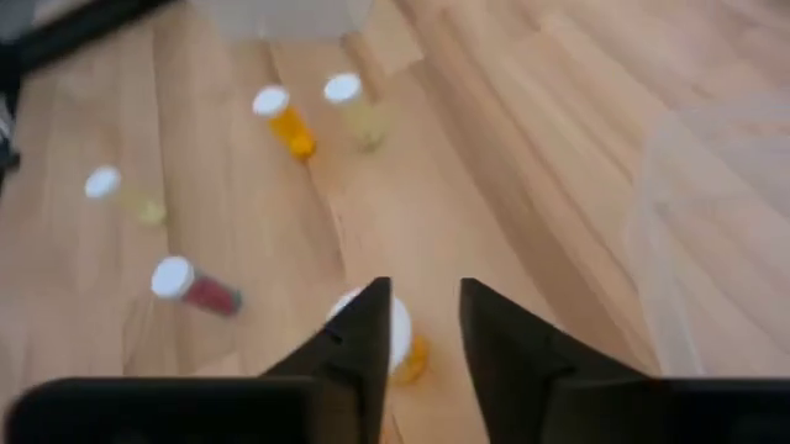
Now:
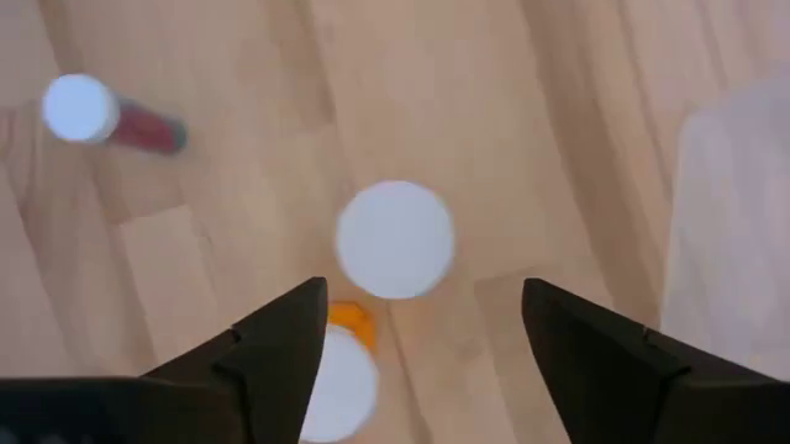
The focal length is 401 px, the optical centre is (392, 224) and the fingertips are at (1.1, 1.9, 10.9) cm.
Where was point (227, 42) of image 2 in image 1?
[275, 236]
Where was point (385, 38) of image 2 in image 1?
[378, 214]
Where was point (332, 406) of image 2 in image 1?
out of view
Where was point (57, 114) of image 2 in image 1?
[159, 279]
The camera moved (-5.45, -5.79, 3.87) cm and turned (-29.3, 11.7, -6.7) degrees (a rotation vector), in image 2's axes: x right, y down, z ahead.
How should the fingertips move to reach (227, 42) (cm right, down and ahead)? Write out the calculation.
Same point in image 1: (275, 236)
Lens distortion: small
With the camera's turn undone = (275, 236) rotated by (29.3, -11.7, 6.7) degrees = (165, -20)
Shift in x = 165 - 227 = -62 px
Pixels from centre = 165 - 392 = -227 px
Depth = (focal length * move right - pixels from centre * move ahead) / shift = (401 * (-5.45) - (-227) * 3.87) / (-62) = (-2185.45 - (-878.49)) / (-62) = -1306.96 / (-62) = 21.1 cm
Right of the camera ≈ -8.8 cm
Down from the camera ≈ -9.7 cm
From the fingertips = (right, down, depth) - fingertips = (-8.8, -9.7, 21.1) - (1.1, 1.9, 10.9) = (-9.9, -11.6, 10.2) cm
Is that point where the fingertips would close? no
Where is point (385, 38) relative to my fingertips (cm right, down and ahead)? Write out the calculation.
Same point in image 1: (378, 214)
Lens distortion: small
With the camera's turn undone = (378, 214) rotated by (29.3, -11.7, 6.7) degrees = (298, -26)
Shift in x = 298 - 385 = -87 px
Pixels from centre = 298 - 392 = -94 px
Depth = (focal length * move right - pixels from centre * move ahead) / shift = (401 * (-5.45) - (-94) * 3.87) / (-87) = (-2185.45 - (-363.78)) / (-87) = -1821.67 / (-87) = 20.9 cm
Right of the camera = (x - centre x) * depth / focal length = (385 - 392) * 20.9 / 401 = -0.4 cm
Down from the camera = (y - centre y) * depth / focal length = (38 - 224) * 20.9 / 401 = -9.7 cm
From the fingertips = (right, down, depth) - fingertips = (-0.4, -9.7, 20.9) - (1.1, 1.9, 10.9) = (-1.5, -11.6, 10.0) cm
Is that point where the fingertips would close? no
